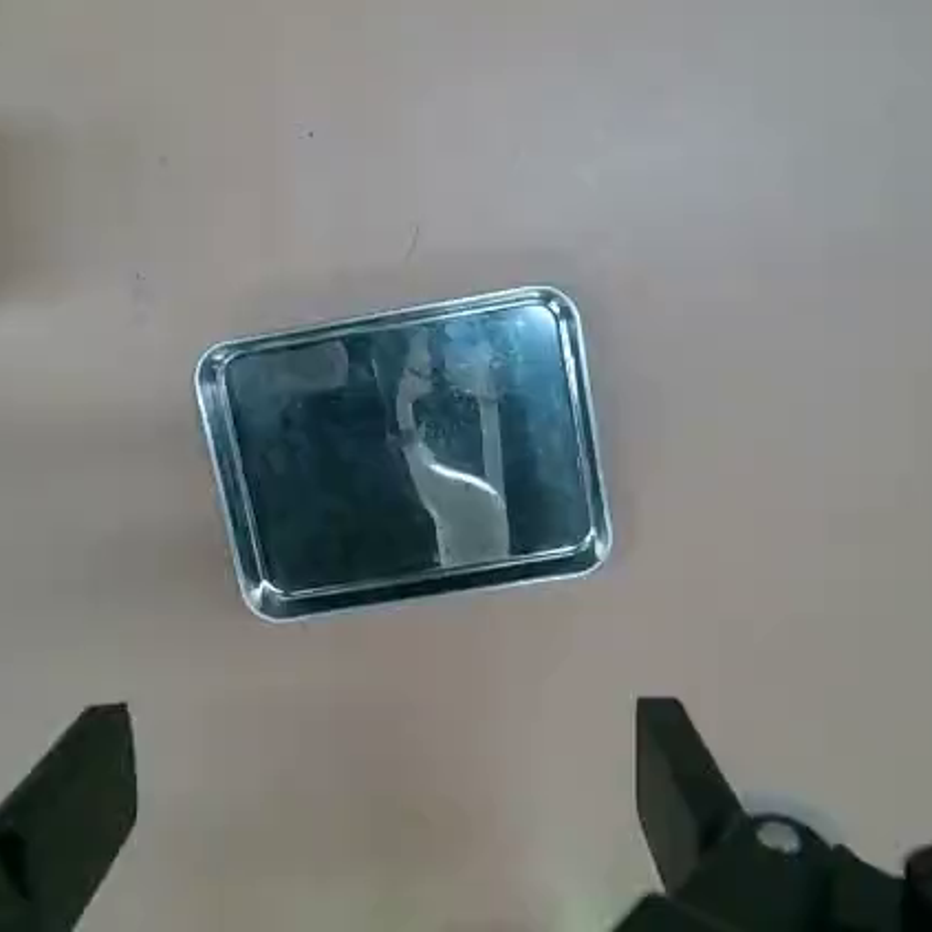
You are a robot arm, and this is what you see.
**Question:** 90 centimeters forward along the gripper axis — would that still leave it short of the metal tray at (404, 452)?
**Answer:** no

**Question:** Does the ray from the fingers go within 1 centimeter of the metal tray?
**Answer:** no

